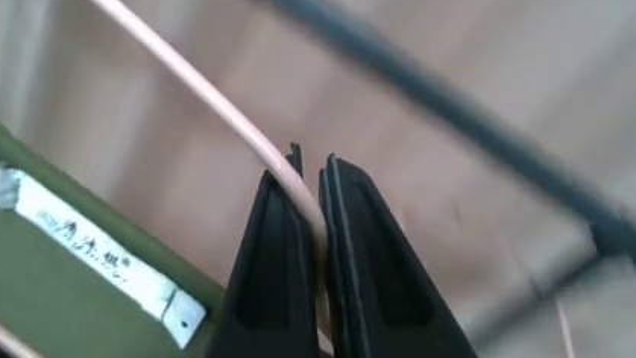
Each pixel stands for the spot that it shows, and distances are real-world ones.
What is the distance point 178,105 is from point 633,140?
0.50 m

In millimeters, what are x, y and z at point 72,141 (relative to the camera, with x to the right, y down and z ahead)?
(-329, -50, 634)

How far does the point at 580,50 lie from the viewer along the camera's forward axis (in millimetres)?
489

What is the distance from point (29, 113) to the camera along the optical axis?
2.025 feet

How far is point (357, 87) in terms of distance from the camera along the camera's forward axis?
1.825ft

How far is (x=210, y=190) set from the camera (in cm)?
65.0

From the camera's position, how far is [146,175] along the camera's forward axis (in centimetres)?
65.1

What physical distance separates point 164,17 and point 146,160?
195 mm

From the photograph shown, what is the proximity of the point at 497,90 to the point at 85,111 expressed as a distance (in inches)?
19.11

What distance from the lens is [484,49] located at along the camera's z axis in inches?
19.88

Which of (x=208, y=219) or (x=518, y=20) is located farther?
(x=208, y=219)

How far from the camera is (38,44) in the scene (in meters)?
0.56

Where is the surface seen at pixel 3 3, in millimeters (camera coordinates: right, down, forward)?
(-363, -203, 542)

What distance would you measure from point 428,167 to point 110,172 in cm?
41.9

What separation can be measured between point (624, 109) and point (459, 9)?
7.68 inches

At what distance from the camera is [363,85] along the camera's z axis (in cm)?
55.5

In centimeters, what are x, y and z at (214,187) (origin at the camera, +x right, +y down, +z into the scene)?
(-13.7, 1.1, 64.5)

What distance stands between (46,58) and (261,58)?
0.880ft

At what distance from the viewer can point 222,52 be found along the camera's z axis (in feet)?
1.78

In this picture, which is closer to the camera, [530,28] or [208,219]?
[530,28]
